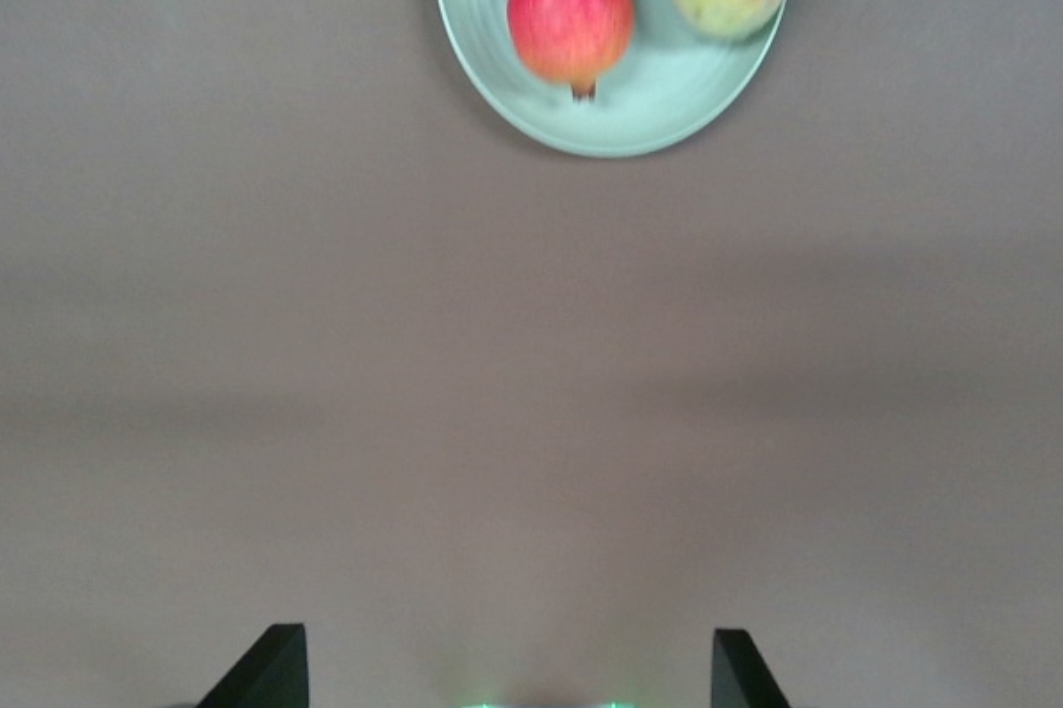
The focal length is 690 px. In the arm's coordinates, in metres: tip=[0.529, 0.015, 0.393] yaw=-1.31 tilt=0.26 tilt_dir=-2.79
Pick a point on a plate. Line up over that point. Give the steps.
Plate: pixel (673, 82)
Going straight down, the gripper lands at: (528, 287)
Error right in the picture: about 0.103 m
Error up in the picture: about 0.141 m
Picture right, in the arm's axes = (cos(yaw), sin(yaw)) = (cos(-1.31), sin(-1.31)) = (0.258, -0.966)
Picture up, in the arm's axes = (-sin(yaw), cos(yaw)) = (0.966, 0.258)
Move = error right * picture right + error up * picture up = 0.103 * (0.258, -0.966) + 0.141 * (0.966, 0.258) = (0.163, -0.063) m
Target = tip + move = (0.529, 0.015) + (0.163, -0.063) = (0.692, -0.048) m
Length of the move = sqrt(0.163^2 + (-0.063)^2) = 0.175 m
Lined up before moving (within 0.02 m)? 0.175 >= 0.02, so no
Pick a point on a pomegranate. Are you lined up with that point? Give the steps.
Pomegranate: pixel (569, 8)
Going straight down, the gripper lands at: (528, 287)
Error right in the picture: about 0.030 m
Error up in the picture: about 0.178 m
Picture right, in the arm's axes = (cos(yaw), sin(yaw)) = (cos(-1.31), sin(-1.31)) = (0.258, -0.966)
Picture up, in the arm's axes = (-sin(yaw), cos(yaw)) = (0.966, 0.258)
Move = error right * picture right + error up * picture up = 0.030 * (0.258, -0.966) + 0.178 * (0.966, 0.258) = (0.180, 0.017) m
Target = tip + move = (0.529, 0.015) + (0.180, 0.017) = (0.709, 0.032) m
Length of the move = sqrt(0.180^2 + 0.017^2) = 0.181 m
Lined up (within 0.02 m)? 0.181 >= 0.02, so no
